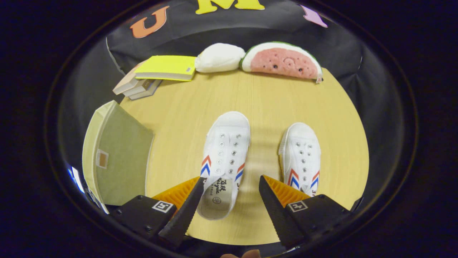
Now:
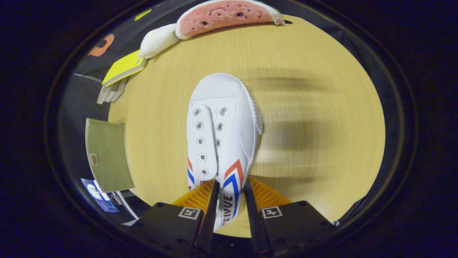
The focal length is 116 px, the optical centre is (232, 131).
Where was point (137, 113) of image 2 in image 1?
[186, 126]
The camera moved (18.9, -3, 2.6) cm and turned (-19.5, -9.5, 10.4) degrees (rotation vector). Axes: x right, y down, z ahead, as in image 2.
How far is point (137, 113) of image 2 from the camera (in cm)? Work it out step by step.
Match in image 1: (186, 126)
Lens distortion: too large to triangulate
Estimated depth: about 23.9 cm
